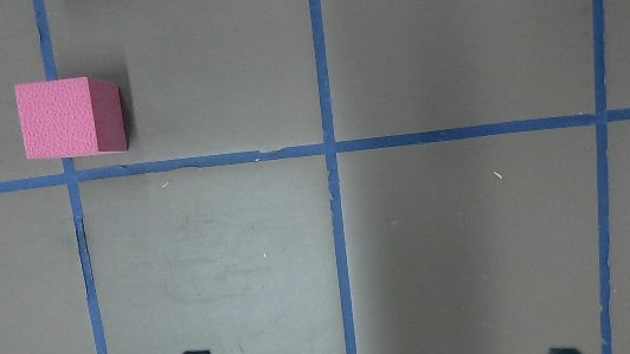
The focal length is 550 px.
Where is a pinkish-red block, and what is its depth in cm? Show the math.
Pixel: (70, 118)
Endpoints: (66, 80), (75, 155)
Size in the image = sqrt((75 - 66)^2 + (155 - 80)^2) = 76 px
Physical size: about 6.0 cm
Distance = focal length * physical size / size in the image = 550 * 6.0 / 76 = 43.4 cm
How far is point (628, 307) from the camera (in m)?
0.517
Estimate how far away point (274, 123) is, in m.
0.497
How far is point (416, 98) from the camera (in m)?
0.489
